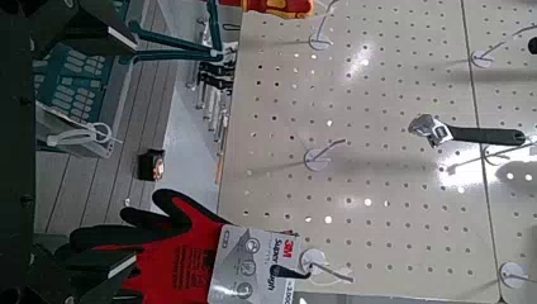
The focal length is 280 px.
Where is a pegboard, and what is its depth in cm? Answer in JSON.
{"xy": [391, 213], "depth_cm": 39.2}
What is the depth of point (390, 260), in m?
0.375
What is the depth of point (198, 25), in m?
2.143
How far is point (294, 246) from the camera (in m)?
0.284
